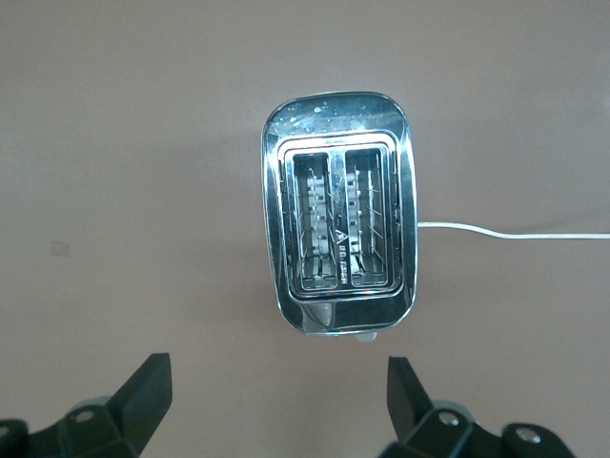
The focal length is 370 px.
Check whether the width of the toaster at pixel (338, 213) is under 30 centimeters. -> yes
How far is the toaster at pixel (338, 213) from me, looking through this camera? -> about 37.3 centimeters
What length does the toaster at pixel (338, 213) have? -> about 24.7 centimeters
